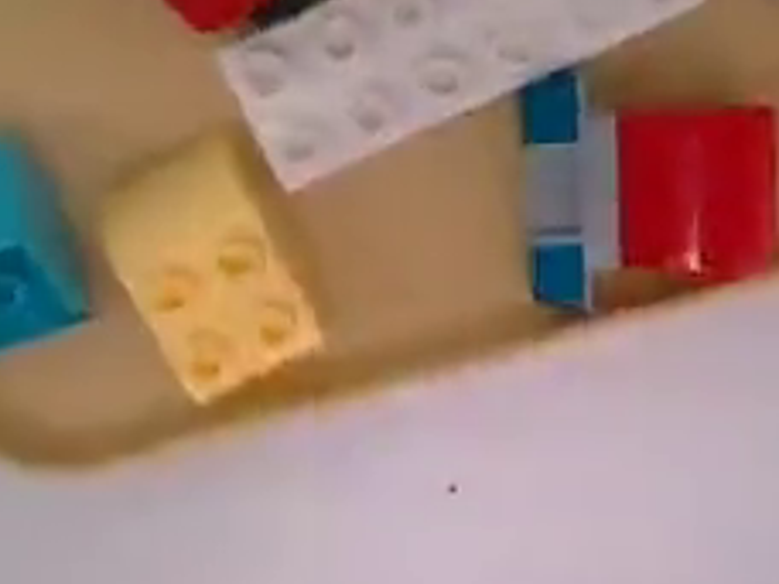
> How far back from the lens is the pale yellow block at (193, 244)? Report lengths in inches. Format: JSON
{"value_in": 11}
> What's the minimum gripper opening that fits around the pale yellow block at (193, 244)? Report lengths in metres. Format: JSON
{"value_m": 0.03}
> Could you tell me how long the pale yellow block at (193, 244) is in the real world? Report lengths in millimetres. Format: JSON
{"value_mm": 51}
